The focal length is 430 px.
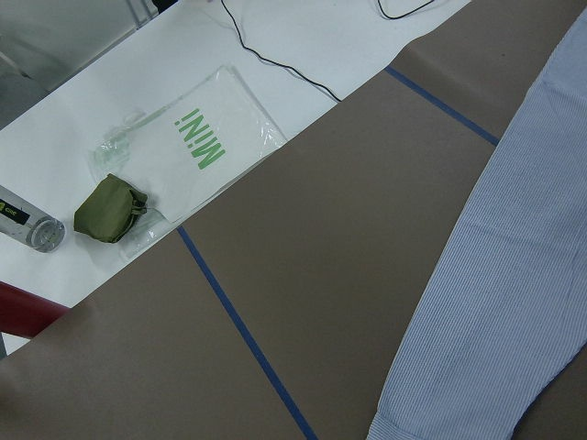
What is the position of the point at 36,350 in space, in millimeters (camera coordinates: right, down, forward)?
(-364, 181, 601)

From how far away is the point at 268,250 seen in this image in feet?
1.877

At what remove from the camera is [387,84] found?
64.4 cm

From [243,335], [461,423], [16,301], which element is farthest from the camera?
[16,301]

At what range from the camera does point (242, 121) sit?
836 millimetres

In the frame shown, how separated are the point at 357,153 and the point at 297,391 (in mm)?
325

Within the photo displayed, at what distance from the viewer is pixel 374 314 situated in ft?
1.622

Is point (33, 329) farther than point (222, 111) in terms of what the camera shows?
No

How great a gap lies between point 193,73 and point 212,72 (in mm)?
47

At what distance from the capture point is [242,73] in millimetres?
903

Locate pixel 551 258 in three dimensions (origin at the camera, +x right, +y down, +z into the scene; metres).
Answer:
(0.283, 0.040, 0.467)

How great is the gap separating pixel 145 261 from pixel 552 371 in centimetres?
51.9

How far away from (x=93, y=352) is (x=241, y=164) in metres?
0.394

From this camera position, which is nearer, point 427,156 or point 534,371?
point 534,371

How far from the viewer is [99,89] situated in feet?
3.344

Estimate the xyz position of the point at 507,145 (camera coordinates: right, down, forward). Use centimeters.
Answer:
(27.2, -9.8, 54.3)

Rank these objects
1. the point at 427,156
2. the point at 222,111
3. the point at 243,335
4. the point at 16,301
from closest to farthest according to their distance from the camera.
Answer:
1. the point at 243,335
2. the point at 427,156
3. the point at 16,301
4. the point at 222,111

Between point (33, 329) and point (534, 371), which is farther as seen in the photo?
point (33, 329)

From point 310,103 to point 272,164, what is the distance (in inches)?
9.23

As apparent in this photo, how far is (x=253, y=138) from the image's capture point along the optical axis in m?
0.807

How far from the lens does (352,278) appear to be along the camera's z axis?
1.713 feet

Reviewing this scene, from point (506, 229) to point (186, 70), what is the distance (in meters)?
0.761

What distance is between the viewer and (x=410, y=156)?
1.893 ft
